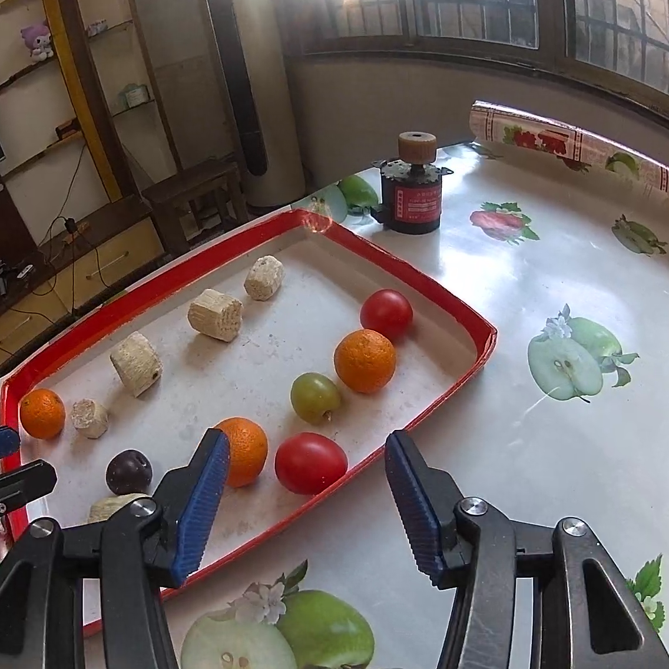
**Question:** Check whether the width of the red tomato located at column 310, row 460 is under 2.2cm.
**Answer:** no

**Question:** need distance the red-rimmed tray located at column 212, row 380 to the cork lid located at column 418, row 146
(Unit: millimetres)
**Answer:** 245mm

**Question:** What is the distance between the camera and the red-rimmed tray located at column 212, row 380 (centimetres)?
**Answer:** Maybe 22.8cm.

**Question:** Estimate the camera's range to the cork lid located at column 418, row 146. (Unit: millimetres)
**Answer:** Roughly 260mm.

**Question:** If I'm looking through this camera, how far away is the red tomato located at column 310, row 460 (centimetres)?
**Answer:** 15.9cm from the camera.

